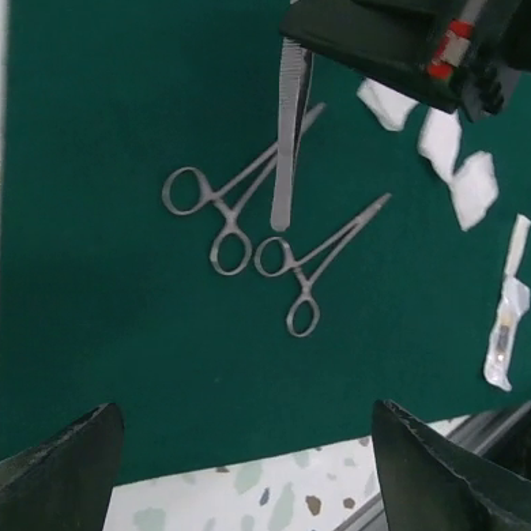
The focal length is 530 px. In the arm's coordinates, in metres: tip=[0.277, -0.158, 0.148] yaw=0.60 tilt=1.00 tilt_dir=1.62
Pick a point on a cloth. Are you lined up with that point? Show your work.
Cloth: pixel (136, 85)
Where the gripper would land, going straight down: (74, 360)
Error right in the picture ≈ 0.032 m
Error up in the picture ≈ 0.138 m
Picture right, in the arm's axes = (cos(yaw), sin(yaw)) = (cos(0.60), sin(0.60)) = (0.825, 0.565)
Picture up, in the arm's axes = (-sin(yaw), cos(yaw)) = (-0.565, 0.825)
Move = error right * picture right + error up * picture up = 0.032 * (0.825, 0.565) + 0.138 * (-0.565, 0.825) = (-0.052, 0.132) m
Target = tip + move = (0.277, -0.158) + (-0.052, 0.132) = (0.225, -0.026) m
Length of the move = sqrt((-0.052)^2 + 0.132^2) = 0.142 m
Lined up (within 0.02 m)? 0.142 >= 0.02, so no
